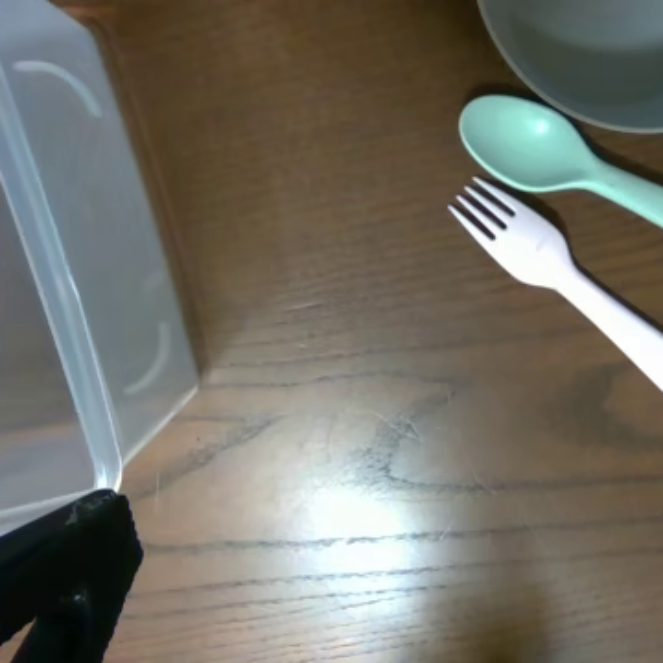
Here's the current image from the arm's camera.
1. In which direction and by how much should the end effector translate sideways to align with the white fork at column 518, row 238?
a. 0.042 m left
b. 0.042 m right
b
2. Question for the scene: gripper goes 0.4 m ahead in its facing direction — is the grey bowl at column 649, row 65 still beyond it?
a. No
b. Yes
a
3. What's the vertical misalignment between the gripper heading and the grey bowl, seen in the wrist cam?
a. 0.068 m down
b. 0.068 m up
b
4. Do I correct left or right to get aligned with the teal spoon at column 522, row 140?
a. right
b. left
a
